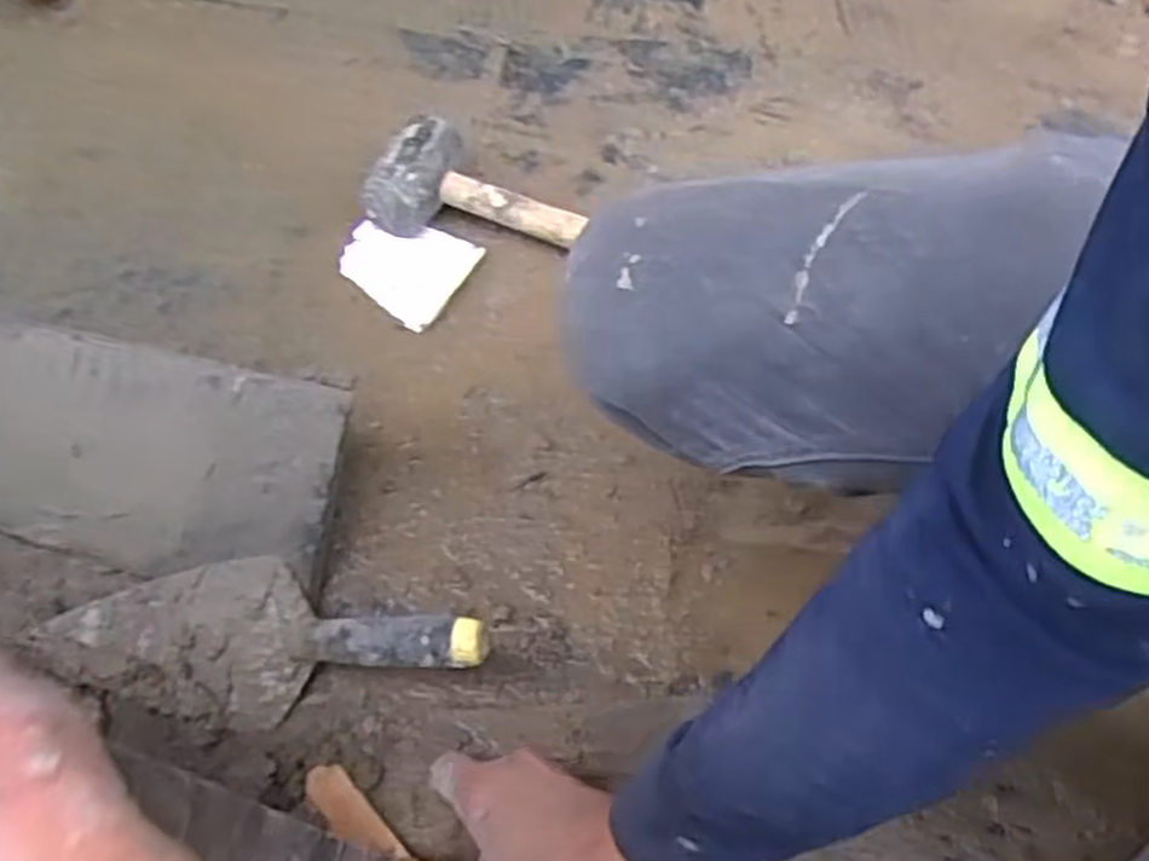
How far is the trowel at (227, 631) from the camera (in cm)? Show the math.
Edges: (27, 637), (486, 655)
Physical size ≈ 29.4 cm
Size in pixels = √((486 − 27)² + (655 − 637)²) = 459 px
Focal length ≈ 950 px
Depth = focal length × physical size / size in pixels = 950 × 29.4 / 459 = 60.8 cm
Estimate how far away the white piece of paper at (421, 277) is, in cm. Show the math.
Edges: (359, 223), (454, 295)
Physical size ≈ 9.9 cm
Size in pixels = √((454 − 359)² + (295 − 223)²) = 119 px
Depth = focal length × physical size / size in pixels = 950 × 9.9 / 119 = 79.0 cm
